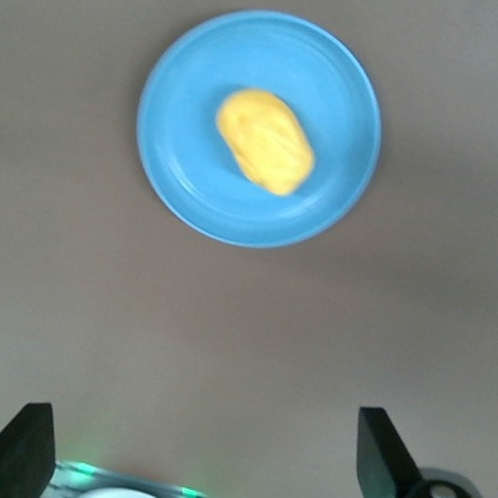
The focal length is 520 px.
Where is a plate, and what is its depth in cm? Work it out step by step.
Pixel: (275, 52)
Edge pixels: (138, 129), (380, 129)
Span in pixels = 380 - 138 = 242 px
True span ≈ 19.9 cm
Distance = focal length × true span / span in pixels = 520 × 19.9 / 242 = 42.8 cm
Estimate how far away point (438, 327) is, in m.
0.531
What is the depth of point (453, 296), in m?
0.515
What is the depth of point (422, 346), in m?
0.542
